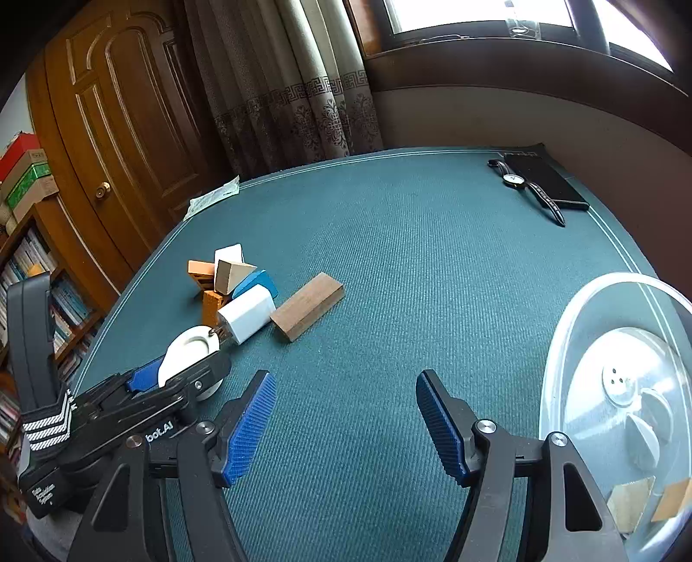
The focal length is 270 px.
Question: Now determine: the watch @ (526, 184) or the point @ (214, 197), which is farther from the camera?
Answer: the point @ (214, 197)

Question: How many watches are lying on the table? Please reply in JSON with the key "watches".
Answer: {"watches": 1}

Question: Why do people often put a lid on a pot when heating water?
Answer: A lid keeps heat and steam in, so the water boils faster.

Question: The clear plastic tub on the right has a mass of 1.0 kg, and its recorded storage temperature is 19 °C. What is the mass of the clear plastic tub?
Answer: The clear plastic tub has a mass of 1.0 kg.

Question: Depth ordering question: the spot at (165, 203) in front of the spot at (488, 348) relative to the camera? Write 1 for yes and 0 for no.
Answer: 0

Question: How far off is the spot at (566, 270) from whoever took this picture, in inches?
Answer: 6.9 inches

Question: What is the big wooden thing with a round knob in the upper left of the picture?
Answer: A wooden door

Question: Which object, the spot at (505, 267) or the point @ (558, 186), has more distance to the camera?
Answer: the point @ (558, 186)

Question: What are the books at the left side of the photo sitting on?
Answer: The books are on the shelves of a wooden bookcase.

